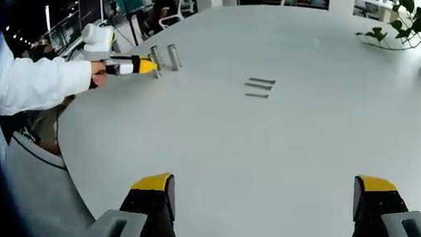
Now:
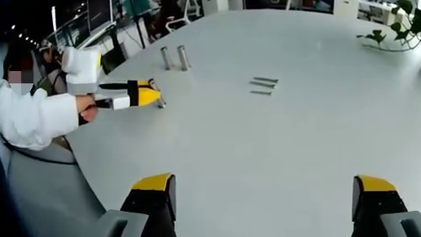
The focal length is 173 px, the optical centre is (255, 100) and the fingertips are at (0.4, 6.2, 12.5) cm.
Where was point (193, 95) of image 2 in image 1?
[186, 95]
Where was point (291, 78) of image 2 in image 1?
[289, 78]
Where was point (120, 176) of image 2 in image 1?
[110, 183]
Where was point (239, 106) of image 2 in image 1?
[234, 110]
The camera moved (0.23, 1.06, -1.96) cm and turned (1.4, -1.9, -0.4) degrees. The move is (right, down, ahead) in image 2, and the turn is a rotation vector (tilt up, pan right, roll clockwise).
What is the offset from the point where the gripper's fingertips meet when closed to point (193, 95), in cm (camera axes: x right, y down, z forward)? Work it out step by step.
Match in image 1: (186, 95)
Lens distortion: small
Without the rotation = (186, 95) rotated by (-1.4, 1.9, 0.4) degrees = (193, 99)
Parallax in y = 99 - 95 = 4 px, too small to triangulate
Estimated depth ~ 33.5 cm
Right of the camera ~ -12.5 cm
Down from the camera ~ -1.1 cm
Offset = (right, down, depth) - fingertips = (-12.5, -1.1, 33.5) - (0.4, 6.2, 12.5) = (-12.9, -7.3, 21.0) cm
If I closed now, would that point be between the fingertips? no
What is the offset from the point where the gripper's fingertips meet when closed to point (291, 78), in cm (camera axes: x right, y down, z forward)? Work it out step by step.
Match in image 1: (289, 78)
Lens distortion: small
Without the rotation = (289, 78) rotated by (-1.4, 1.9, 0.4) degrees = (295, 82)
Parallax in x = 295 - 291 = 4 px, too small to triangulate
Estimated depth ~ 35.4 cm
Right of the camera ~ 7.6 cm
Down from the camera ~ -4.5 cm
Offset = (right, down, depth) - fingertips = (7.6, -4.5, 35.4) - (0.4, 6.2, 12.5) = (7.2, -10.7, 22.9) cm
If I closed now, would that point be between the fingertips? no
